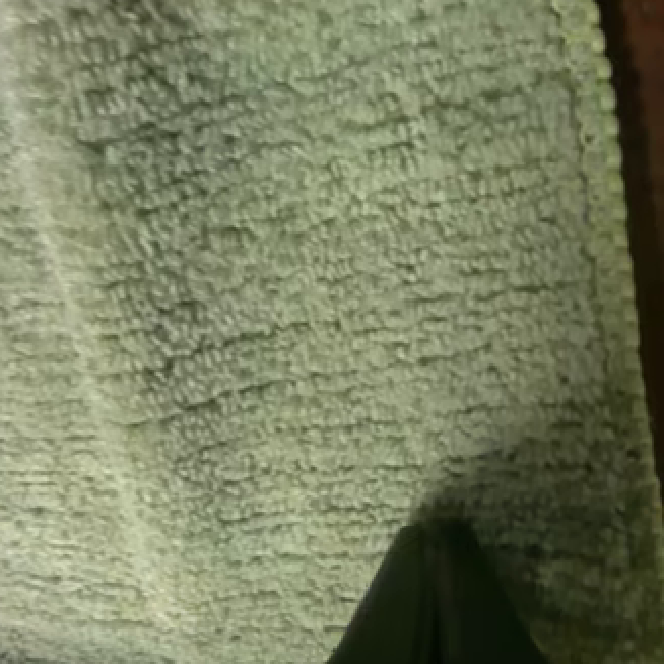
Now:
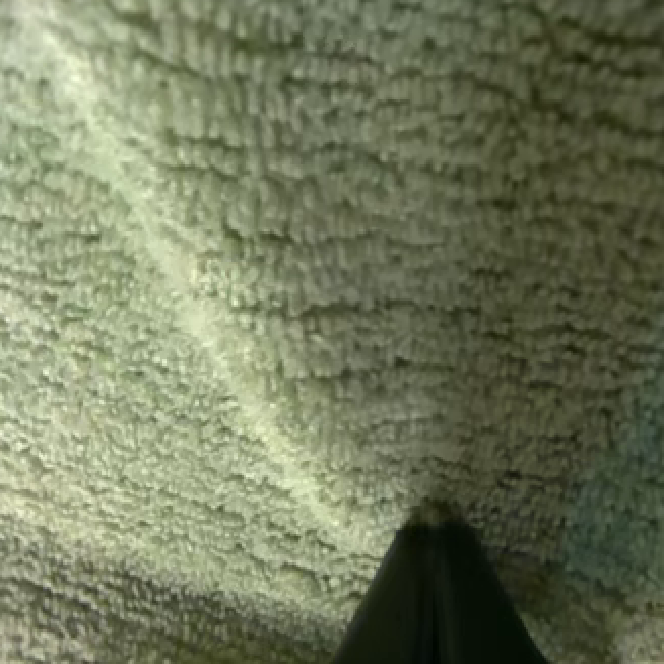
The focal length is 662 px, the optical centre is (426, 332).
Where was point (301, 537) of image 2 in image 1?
out of view
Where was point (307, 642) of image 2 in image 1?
out of view
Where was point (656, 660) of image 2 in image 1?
out of view
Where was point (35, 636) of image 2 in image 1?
out of view
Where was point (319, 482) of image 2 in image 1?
out of view
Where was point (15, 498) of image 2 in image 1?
out of view
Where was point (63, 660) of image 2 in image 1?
out of view
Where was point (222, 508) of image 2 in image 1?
out of view
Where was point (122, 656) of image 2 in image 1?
out of view
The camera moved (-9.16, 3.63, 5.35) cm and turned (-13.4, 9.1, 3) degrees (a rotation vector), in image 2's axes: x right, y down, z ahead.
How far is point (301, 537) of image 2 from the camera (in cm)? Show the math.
In image 1: out of view, so can't triangulate
Depth by eye: about 9.5 cm
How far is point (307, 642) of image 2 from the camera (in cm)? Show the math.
In image 1: out of view, so can't triangulate
Depth by eye: about 10.5 cm
